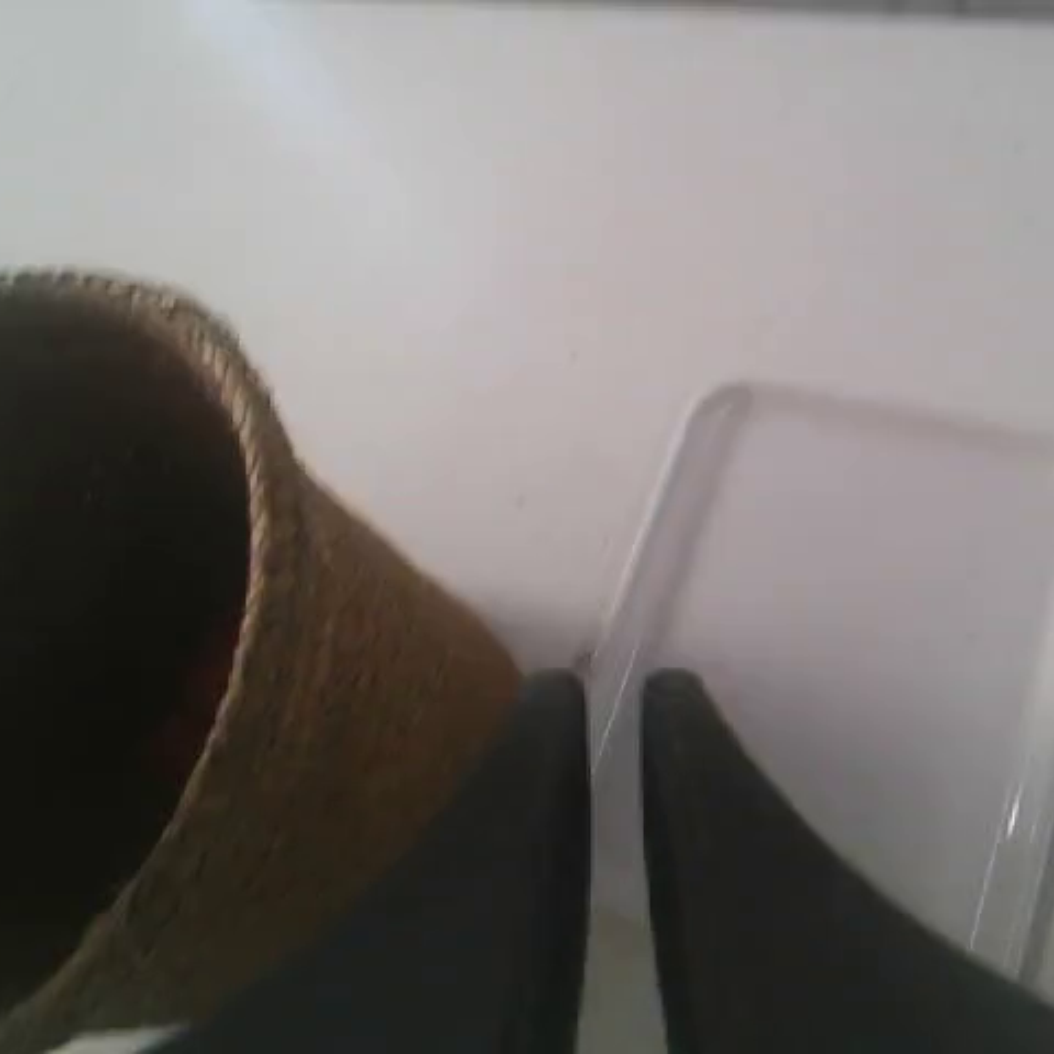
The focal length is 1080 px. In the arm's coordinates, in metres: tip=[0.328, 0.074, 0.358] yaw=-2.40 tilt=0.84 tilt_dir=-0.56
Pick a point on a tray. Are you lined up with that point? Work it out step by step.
Tray: pixel (883, 618)
Going straight down, the gripper lands at: (818, 935)
Offset right in the picture ≈ 0.038 m
Offset up in the picture ≈ 0.127 m
Picture right, in the arm's axes = (cos(yaw), sin(yaw)) = (cos(-2.40), sin(-2.40)) = (-0.737, -0.675)
Picture up, in the arm's axes = (-sin(yaw), cos(yaw)) = (0.675, -0.737)
Move = offset right · picture right + offset up · picture up = 0.038 · (-0.737, -0.675) + 0.127 · (0.675, -0.737) = (0.058, -0.119) m
Goal = tip + move = (0.328, 0.074) + (0.058, -0.119) = (0.386, -0.045) m
Length of the move = √(0.058² + (-0.119)²) = 0.132 m
Lined up (within 0.02 m)? 0.132 ≥ 0.02, so no
